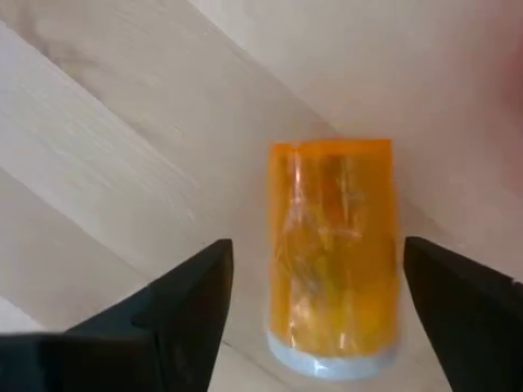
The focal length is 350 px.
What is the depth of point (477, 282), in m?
0.074
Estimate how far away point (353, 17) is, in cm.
12.3
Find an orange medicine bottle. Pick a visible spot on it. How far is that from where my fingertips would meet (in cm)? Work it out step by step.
Where the fingertips would meet: at (325, 255), depth ≈ 10.9 cm
Orange medicine bottle: at (332, 256), depth ≈ 10.1 cm
Ahead = object depth − fingertip depth = 10.1 − 10.9 = -0.8 cm
Right of the fingertips ≈ 0.1 cm
Down from the fingertips ≈ -0.1 cm
Total distance = √(ahead² + right² + down²) = √((-0.8)² + 0.1² + (-0.1)²) = 0.8 cm
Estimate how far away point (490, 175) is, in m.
0.131
